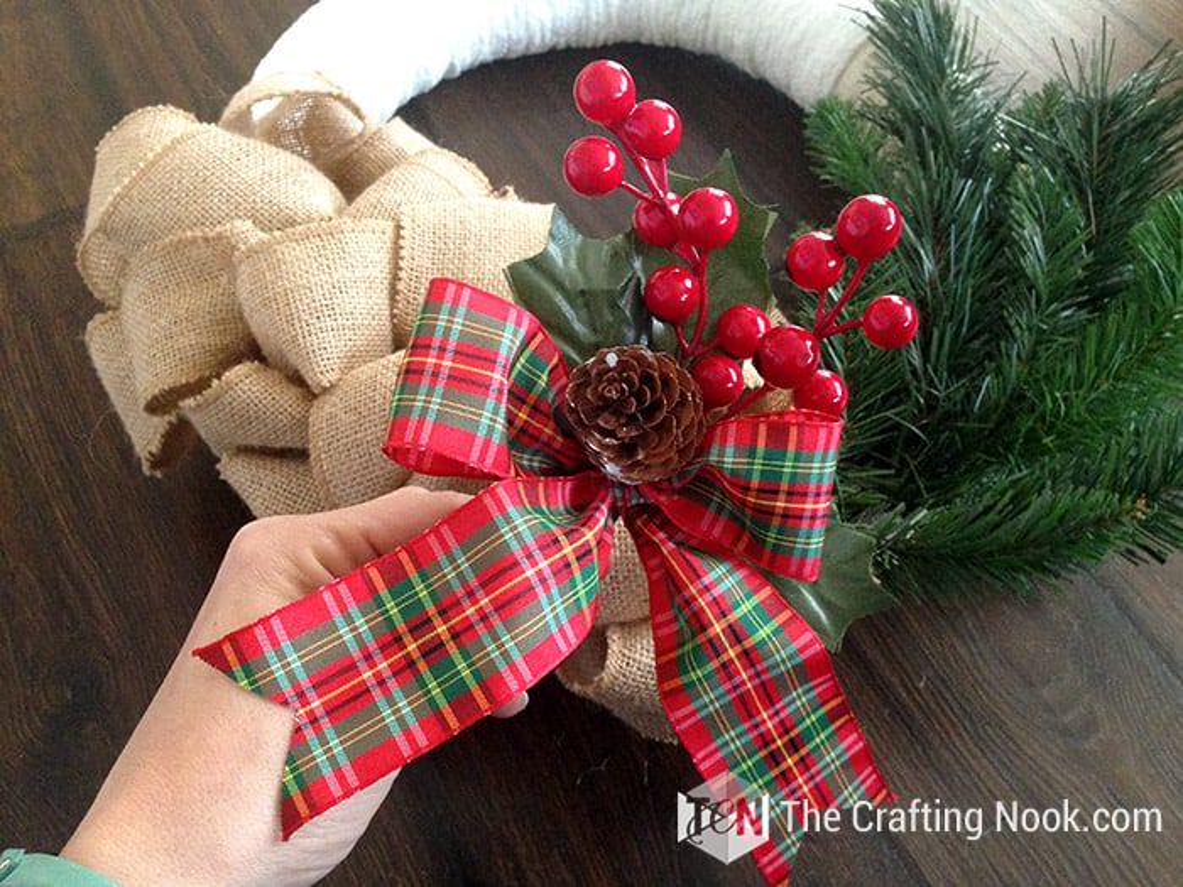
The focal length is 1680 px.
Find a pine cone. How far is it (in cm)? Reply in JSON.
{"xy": [636, 413], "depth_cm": 37.4}
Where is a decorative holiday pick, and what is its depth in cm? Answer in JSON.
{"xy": [570, 509], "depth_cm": 41.3}
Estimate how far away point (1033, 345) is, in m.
0.474
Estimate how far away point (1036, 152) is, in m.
0.516
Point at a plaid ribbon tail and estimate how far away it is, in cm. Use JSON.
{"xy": [425, 634], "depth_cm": 38.8}
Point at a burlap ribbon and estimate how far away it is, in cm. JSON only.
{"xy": [306, 310], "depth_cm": 47.6}
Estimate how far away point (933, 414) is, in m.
0.493
